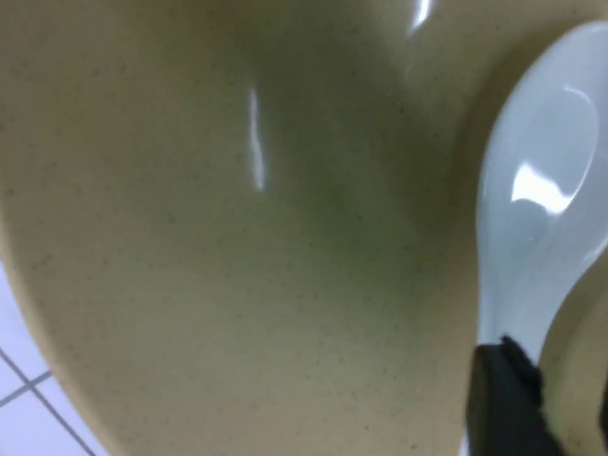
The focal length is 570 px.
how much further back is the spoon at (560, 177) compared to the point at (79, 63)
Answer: 3.7 cm
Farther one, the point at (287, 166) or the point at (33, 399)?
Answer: the point at (33, 399)
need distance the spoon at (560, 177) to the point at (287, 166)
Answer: 7.7 cm
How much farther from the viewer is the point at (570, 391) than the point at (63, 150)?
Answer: 3.9 cm
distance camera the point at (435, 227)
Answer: 17.1 cm
